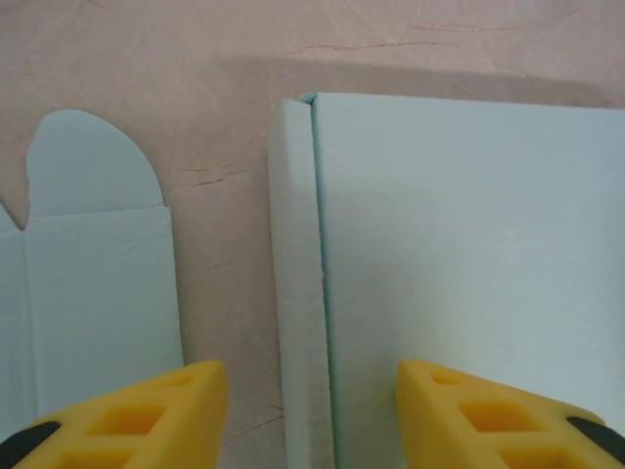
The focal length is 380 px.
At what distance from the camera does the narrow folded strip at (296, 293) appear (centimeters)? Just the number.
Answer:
9.4
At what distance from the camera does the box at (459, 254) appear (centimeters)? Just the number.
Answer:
10.9
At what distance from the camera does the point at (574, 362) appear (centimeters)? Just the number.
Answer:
11.7
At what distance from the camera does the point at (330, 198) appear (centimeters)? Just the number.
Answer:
9.9
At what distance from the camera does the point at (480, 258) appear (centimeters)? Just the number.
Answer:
11.1
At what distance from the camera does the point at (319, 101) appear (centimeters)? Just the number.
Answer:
10.0
